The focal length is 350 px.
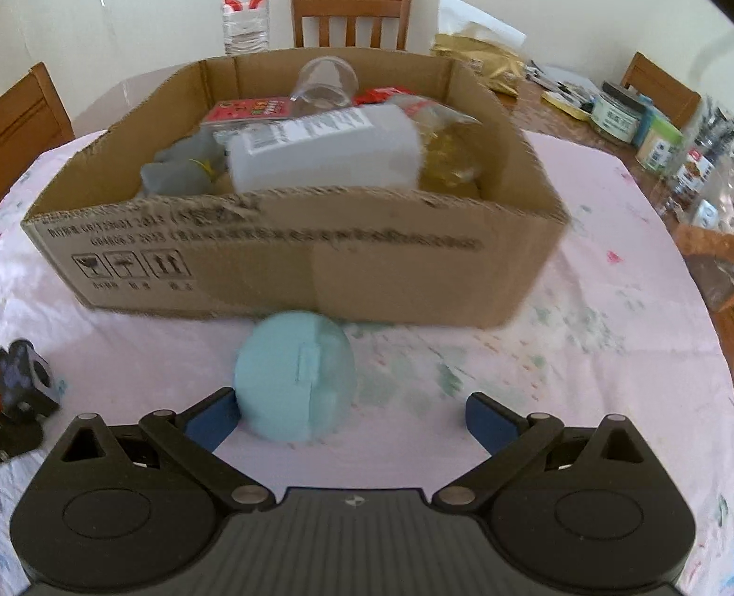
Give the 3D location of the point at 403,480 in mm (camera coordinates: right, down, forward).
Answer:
(16, 75, 131)

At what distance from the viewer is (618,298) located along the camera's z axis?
0.637ft

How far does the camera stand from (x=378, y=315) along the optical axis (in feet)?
0.531

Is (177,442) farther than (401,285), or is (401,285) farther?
(401,285)

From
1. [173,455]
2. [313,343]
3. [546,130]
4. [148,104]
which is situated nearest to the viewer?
[173,455]

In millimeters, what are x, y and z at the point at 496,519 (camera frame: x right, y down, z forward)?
(22, 36, 46)

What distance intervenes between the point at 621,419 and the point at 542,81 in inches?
23.94

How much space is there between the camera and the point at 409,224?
117 millimetres

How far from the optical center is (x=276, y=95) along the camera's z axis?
0.292 m

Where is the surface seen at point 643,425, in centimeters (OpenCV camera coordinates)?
(15.8, 7.0, 14.2)

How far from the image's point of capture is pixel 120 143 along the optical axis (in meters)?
0.176

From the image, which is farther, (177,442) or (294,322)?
(294,322)

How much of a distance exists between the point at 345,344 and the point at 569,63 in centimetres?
148.2

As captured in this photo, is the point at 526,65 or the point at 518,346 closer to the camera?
the point at 518,346

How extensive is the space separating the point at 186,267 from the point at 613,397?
225mm

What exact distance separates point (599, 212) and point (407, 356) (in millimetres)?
227

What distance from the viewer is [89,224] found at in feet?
0.359

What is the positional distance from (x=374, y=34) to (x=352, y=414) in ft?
3.905

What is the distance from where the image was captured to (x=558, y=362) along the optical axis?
0.542 ft

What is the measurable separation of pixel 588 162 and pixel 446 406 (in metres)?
0.322

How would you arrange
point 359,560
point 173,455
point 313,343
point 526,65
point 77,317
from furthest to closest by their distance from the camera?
point 526,65 → point 77,317 → point 313,343 → point 173,455 → point 359,560

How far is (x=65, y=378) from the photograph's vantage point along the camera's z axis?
5.51 inches

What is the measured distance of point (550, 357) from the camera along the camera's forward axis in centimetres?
16.7
